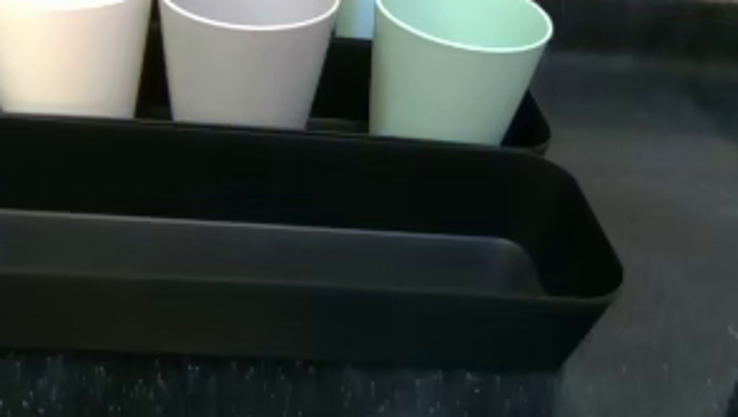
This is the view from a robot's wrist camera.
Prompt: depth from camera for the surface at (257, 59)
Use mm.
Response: about 308 mm

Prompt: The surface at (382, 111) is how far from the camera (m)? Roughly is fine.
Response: about 0.35 m

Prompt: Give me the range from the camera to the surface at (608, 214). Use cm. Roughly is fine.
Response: about 39 cm

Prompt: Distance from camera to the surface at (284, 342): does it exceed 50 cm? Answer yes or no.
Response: no

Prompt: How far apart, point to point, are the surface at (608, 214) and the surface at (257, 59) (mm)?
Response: about 184 mm

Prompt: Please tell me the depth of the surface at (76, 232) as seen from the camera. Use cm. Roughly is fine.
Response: about 32 cm

